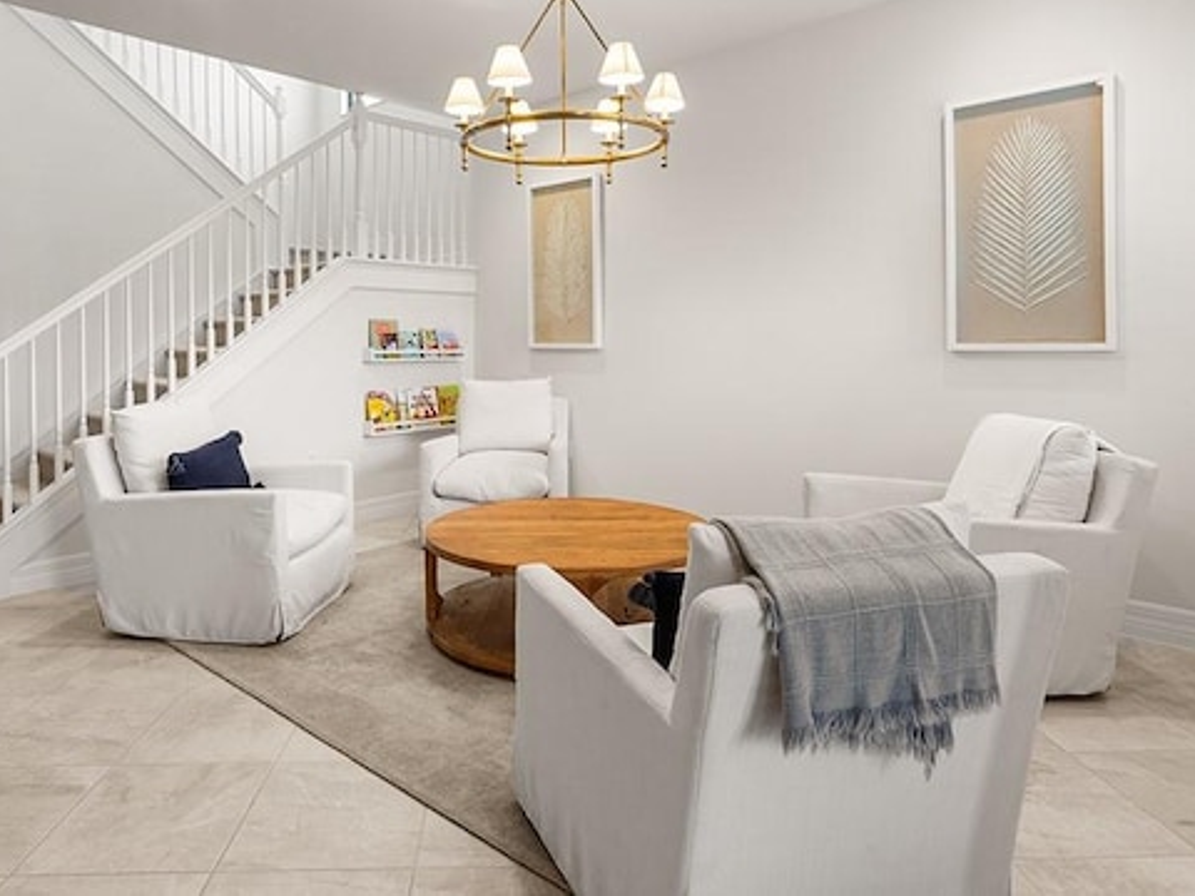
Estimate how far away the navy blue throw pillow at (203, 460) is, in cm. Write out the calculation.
Opposite edges: (165, 473), (250, 474)
Physical size ≈ 34.8 cm
Size in pixels = √((250 − 165)² + (474 − 473)²) = 85 px
Focal length ≈ 850 px
Distance from the camera = focal length × physical size ÷ size in pixels = 850 × 34.8 ÷ 85 = 348.0 cm
